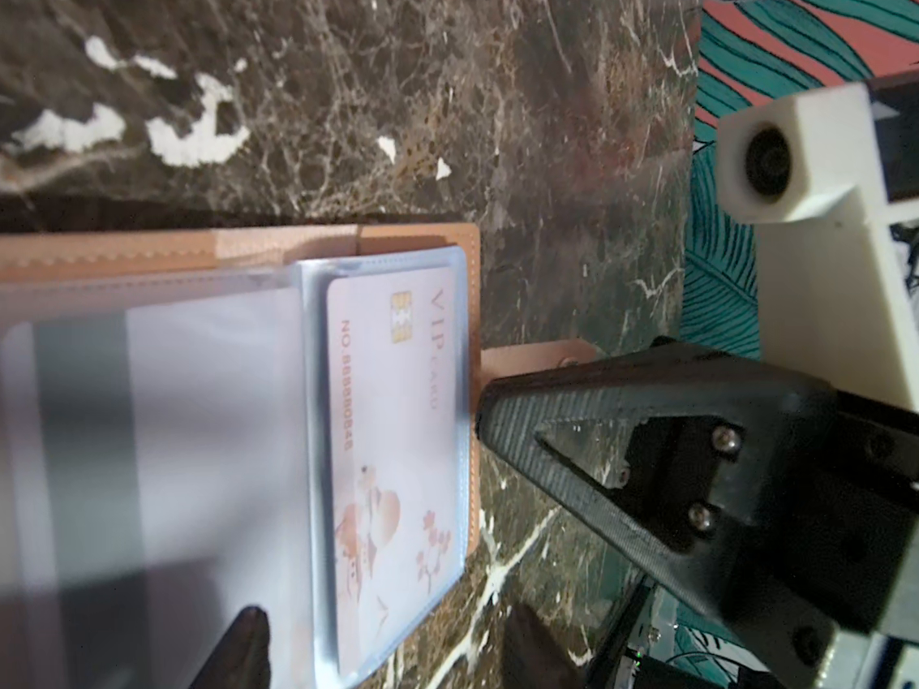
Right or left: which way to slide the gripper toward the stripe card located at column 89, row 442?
left

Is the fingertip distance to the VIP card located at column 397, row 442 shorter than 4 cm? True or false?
false

